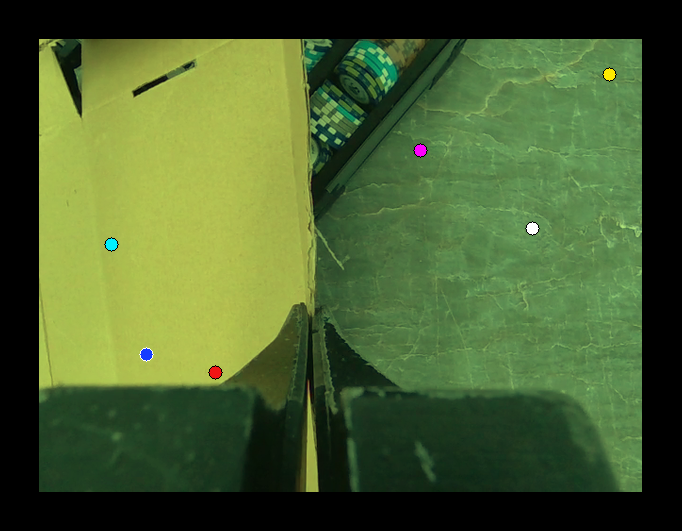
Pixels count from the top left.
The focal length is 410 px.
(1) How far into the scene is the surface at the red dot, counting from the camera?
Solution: about 0.247m
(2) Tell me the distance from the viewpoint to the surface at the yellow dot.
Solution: about 0.359m
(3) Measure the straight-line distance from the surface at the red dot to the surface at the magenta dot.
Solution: about 0.236m
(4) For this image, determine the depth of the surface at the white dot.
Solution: about 0.341m
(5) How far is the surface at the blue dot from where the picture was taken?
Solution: about 0.270m
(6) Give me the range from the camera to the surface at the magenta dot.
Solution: about 0.342m
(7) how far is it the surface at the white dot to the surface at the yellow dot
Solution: about 0.152m
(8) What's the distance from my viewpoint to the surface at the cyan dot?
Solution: about 0.276m
